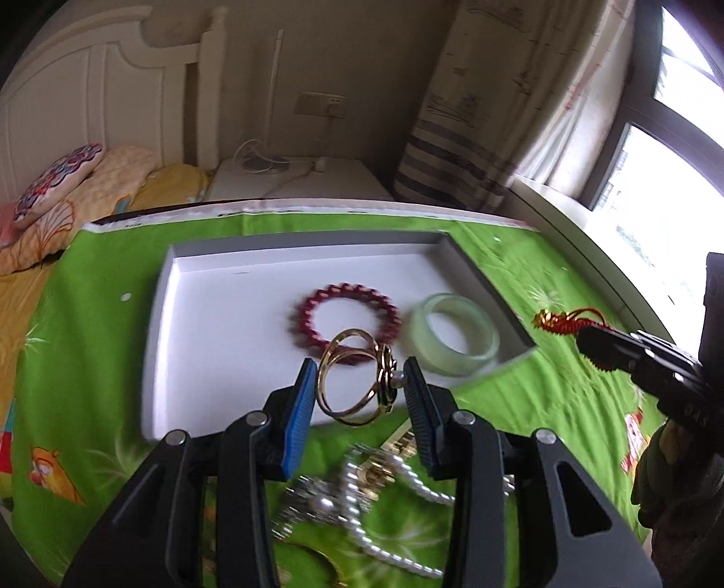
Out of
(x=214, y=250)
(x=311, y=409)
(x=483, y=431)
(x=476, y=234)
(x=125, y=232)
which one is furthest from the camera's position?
(x=476, y=234)

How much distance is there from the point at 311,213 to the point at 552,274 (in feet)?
1.233

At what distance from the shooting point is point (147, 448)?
114 millimetres

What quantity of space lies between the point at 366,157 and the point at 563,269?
81.1 centimetres

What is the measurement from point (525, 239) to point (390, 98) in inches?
28.80

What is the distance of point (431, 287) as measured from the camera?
0.895ft

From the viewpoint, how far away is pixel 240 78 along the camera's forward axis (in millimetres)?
611

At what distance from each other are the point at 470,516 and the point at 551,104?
0.655 meters

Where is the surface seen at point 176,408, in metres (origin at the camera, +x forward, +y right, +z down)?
(0.138, -0.116, 0.070)

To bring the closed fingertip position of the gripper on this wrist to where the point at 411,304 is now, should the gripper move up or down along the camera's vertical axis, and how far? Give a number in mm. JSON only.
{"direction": "up", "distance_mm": 29}

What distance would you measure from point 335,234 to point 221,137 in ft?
2.618

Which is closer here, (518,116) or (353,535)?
(353,535)

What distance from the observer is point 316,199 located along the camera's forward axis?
35.9 centimetres

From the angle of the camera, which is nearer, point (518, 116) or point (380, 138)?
point (518, 116)

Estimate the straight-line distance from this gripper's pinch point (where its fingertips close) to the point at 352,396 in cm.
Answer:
5.5

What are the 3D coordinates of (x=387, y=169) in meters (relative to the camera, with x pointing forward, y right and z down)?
(1.020, 0.105, -0.511)

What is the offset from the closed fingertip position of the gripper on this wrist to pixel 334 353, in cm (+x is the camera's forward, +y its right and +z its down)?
(1.7, -1.4, -0.5)

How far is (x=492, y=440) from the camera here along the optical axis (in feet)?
0.211

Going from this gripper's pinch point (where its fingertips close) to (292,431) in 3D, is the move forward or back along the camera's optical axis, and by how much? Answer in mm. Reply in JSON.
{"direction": "back", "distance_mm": 56}

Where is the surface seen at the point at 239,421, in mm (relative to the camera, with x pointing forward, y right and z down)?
(73, -37, 38)

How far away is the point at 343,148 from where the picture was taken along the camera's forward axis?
0.909m

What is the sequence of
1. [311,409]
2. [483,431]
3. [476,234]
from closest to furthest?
[483,431]
[311,409]
[476,234]

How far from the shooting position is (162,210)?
0.928 feet

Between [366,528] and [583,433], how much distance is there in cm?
21.6

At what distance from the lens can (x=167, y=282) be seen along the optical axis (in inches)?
7.19

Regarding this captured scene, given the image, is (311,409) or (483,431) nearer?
(483,431)

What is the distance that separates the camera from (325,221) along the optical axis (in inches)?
12.73
